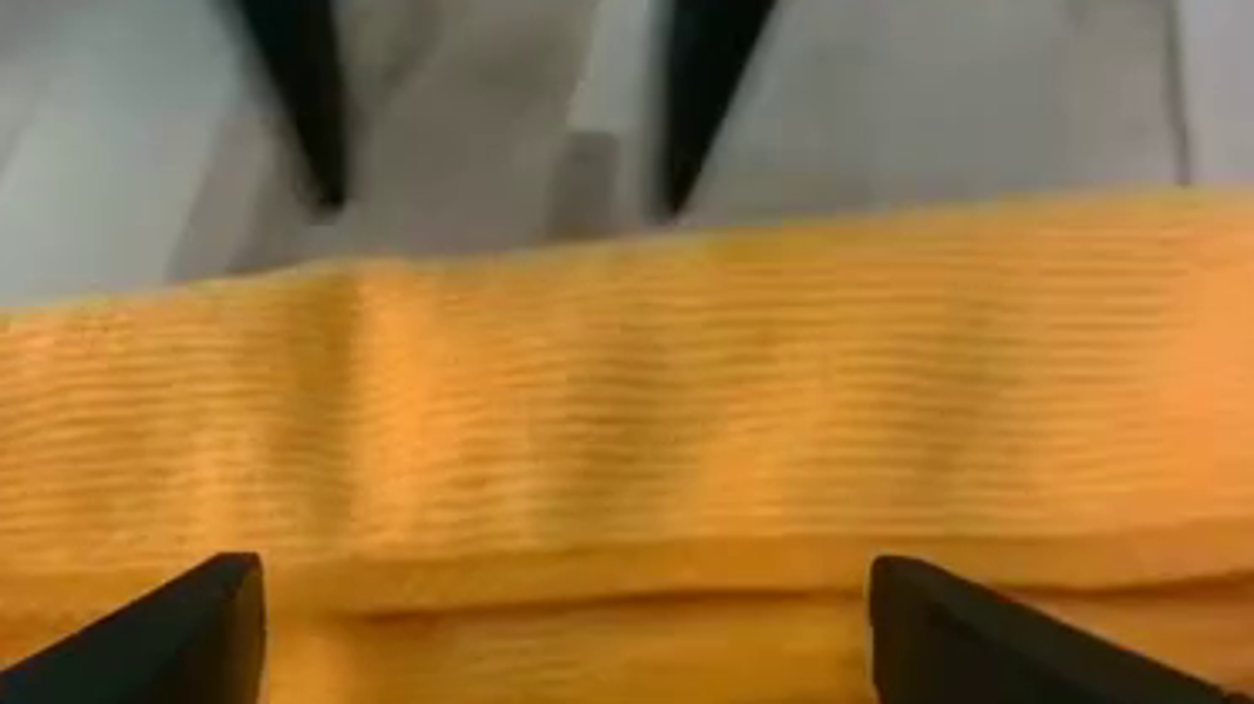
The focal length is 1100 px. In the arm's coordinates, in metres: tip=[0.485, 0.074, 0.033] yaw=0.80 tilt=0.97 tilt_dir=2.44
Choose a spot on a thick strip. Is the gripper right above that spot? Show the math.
Thick strip: at (557, 419)
Going straight down, the gripper lands at: (568, 602)
Error right in the picture ~ 0.000 m
Error up in the picture ~ 0.020 m
Picture right, in the arm's axes = (cos(yaw), sin(yaw)) = (cos(0.80), sin(0.80)) = (0.697, 0.717)
Picture up, in the arm's axes = (-sin(yaw), cos(yaw)) = (-0.717, 0.697)
Move = error right * picture right + error up * picture up = 0.000 * (0.697, 0.717) + 0.020 * (-0.717, 0.697) = (-0.014, 0.014) m
New position = tip + move = (0.485, 0.074) + (-0.014, 0.014) = (0.471, 0.088) m
Length of the move = sqrt((-0.014)**2 + 0.014**2) = 0.01980 m
Lined up (within 0.02 m)? 0.01980 < 0.02, so yes
